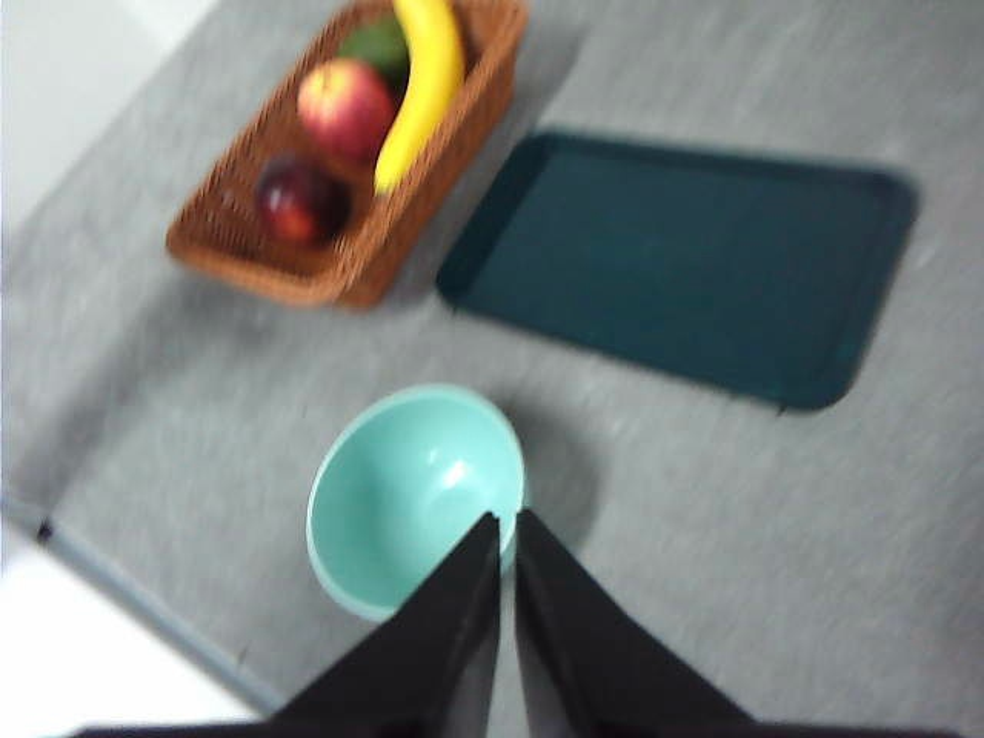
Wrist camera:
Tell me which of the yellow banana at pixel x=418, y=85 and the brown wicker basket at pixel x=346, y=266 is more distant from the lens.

The yellow banana.

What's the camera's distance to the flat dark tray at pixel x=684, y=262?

42.0 centimeters.

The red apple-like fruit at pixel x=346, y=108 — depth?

51.7 centimeters.

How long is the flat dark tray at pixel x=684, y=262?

27.0 centimeters.

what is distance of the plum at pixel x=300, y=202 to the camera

49.7 centimeters.

